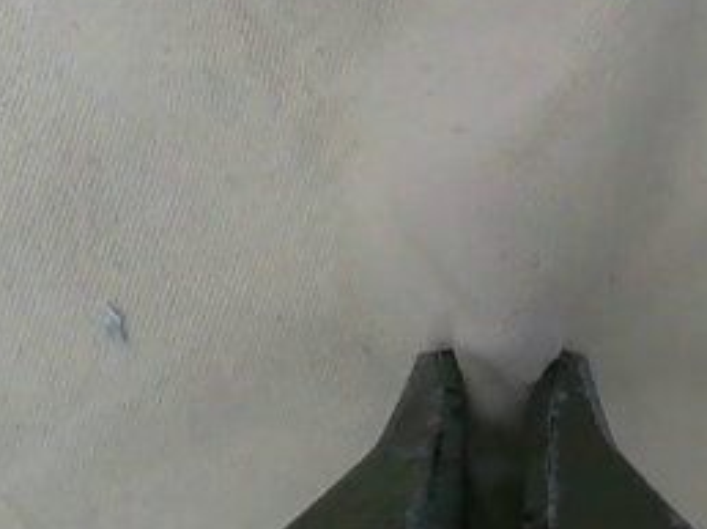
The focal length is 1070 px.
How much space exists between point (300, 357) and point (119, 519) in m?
0.037

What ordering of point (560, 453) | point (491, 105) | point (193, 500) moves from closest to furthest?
point (560, 453)
point (491, 105)
point (193, 500)

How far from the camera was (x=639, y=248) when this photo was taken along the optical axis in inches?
6.16

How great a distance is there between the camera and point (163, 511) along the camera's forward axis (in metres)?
0.172

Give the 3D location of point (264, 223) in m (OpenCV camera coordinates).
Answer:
(-0.012, -0.006, 0.163)

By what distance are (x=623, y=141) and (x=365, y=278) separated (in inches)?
1.68

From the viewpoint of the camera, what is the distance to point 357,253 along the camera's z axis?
0.159 metres

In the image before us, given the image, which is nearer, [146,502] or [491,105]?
[491,105]

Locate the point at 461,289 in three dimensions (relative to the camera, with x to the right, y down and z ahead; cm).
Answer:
(1.6, 0.4, 15.4)

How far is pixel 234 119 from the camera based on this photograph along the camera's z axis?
16.2 centimetres

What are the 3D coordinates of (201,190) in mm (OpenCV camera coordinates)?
(-21, -11, 163)

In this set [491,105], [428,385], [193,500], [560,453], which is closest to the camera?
[560,453]

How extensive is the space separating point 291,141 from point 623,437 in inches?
2.68

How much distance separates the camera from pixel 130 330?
168 millimetres

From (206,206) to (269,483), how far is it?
0.139 ft

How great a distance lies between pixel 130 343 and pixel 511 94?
67mm

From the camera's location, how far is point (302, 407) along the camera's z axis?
166 mm

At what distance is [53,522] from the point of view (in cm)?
17.5

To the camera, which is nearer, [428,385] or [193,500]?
[428,385]

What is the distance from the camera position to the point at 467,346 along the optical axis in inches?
6.12

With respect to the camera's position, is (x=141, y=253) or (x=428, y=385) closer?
(x=428, y=385)

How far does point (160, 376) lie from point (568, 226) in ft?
0.211

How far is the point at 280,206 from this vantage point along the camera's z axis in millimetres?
162
